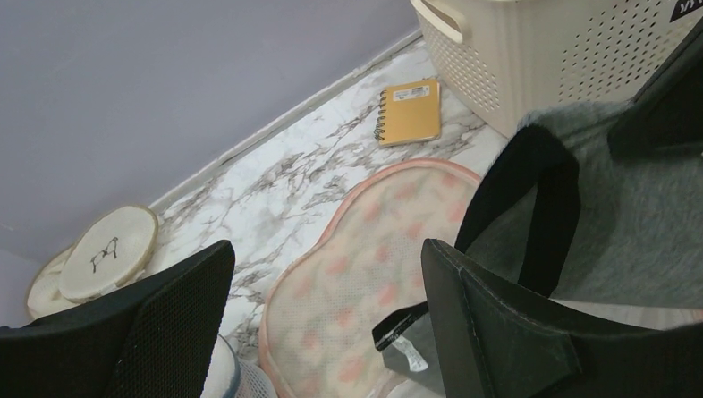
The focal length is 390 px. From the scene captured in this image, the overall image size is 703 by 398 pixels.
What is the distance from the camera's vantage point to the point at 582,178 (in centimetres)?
15.8

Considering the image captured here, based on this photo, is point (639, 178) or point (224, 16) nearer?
point (639, 178)

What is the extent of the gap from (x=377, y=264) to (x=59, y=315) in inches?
14.54

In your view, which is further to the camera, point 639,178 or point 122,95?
point 122,95

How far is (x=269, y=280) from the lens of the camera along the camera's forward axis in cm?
47.4

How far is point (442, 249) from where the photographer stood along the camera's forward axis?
0.128m

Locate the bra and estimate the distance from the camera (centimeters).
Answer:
(625, 221), 16.6 centimeters

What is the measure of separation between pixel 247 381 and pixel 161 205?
385 millimetres

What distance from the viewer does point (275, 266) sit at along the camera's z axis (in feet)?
1.581

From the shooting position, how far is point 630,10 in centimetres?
31.4

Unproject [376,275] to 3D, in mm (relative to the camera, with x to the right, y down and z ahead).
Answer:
(27, 83, 425)

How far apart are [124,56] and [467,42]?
42.5cm

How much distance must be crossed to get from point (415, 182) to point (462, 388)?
380mm

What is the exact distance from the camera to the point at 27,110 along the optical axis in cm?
48.8

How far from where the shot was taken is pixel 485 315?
85 mm

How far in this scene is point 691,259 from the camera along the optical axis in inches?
6.51

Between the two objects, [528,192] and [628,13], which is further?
[628,13]

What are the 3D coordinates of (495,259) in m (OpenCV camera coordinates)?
(0.067, 0.028, 0.182)
